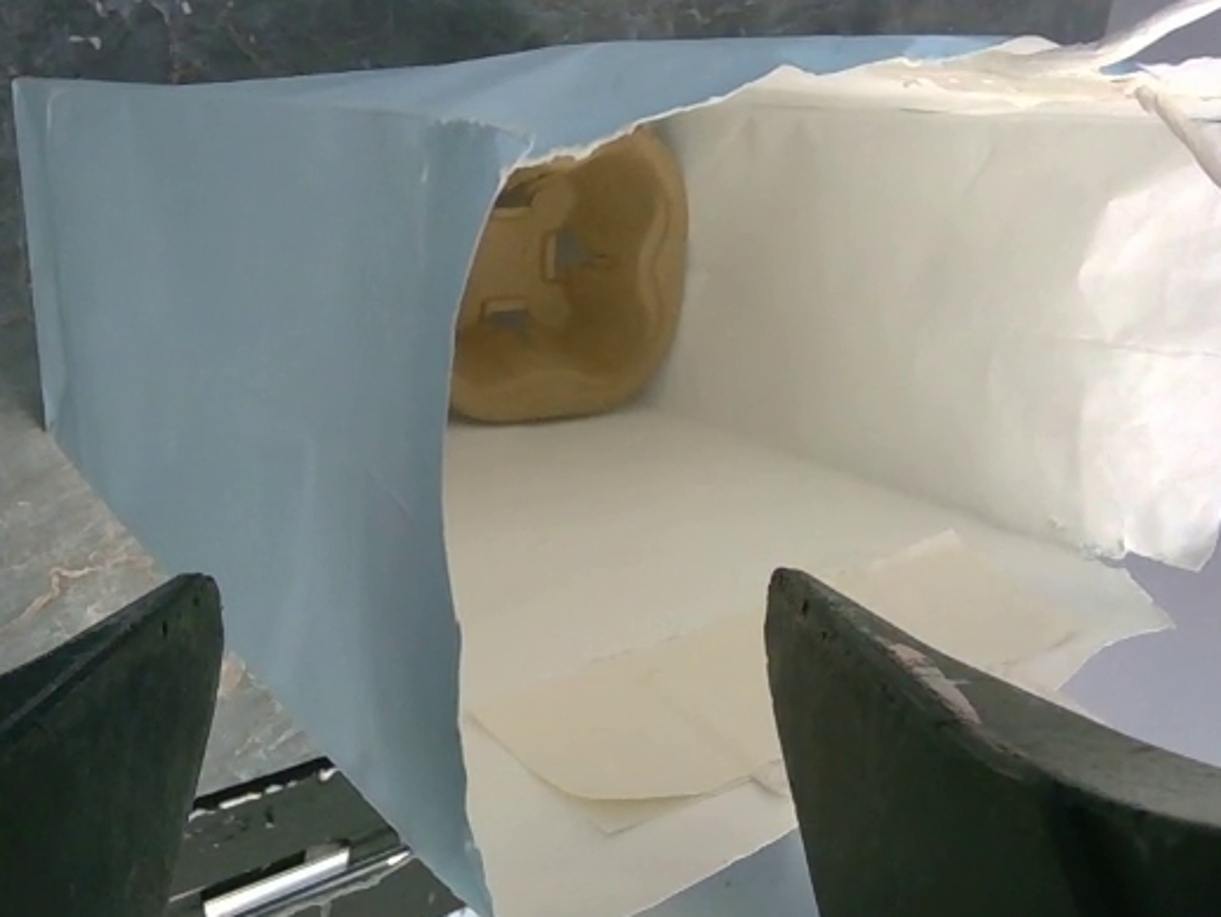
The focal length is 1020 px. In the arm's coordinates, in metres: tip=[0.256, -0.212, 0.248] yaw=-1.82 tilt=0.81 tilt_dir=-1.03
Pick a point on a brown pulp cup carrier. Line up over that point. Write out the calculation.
Brown pulp cup carrier: pixel (578, 262)
Spot straight below the gripper: (56, 328)
Error right in the image ≈ 0.185 m
Error up in the image ≈ 0.009 m
Image right, in the arm's axes = (cos(yaw), sin(yaw)) = (cos(-1.82), sin(-1.82)) = (-0.247, -0.969)
Image up, in the arm's axes = (-sin(yaw), cos(yaw)) = (0.969, -0.247)
Move = error right × image right + error up × image up = 0.185 × (-0.247, -0.969) + 0.009 × (0.969, -0.247) = (-0.037, -0.181) m
Target = tip + move = (0.256, -0.212) + (-0.037, -0.181) = (0.219, -0.393) m
Distance to move = √((-0.037)² + (-0.181)²) = 0.185 m
Lined up to begin with (within 0.02 m)? 0.185 ≥ 0.02, so no
